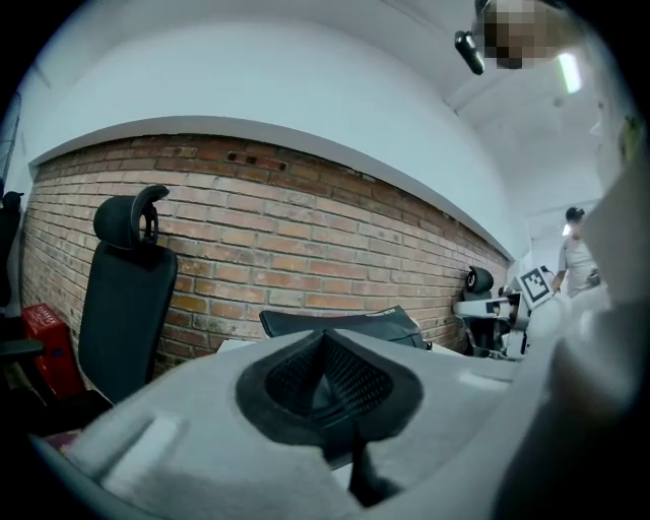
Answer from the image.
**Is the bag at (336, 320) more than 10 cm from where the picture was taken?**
yes

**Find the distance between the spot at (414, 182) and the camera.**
55.6 cm

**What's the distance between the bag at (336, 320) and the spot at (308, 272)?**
29.8 cm

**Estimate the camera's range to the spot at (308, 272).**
51.8 cm

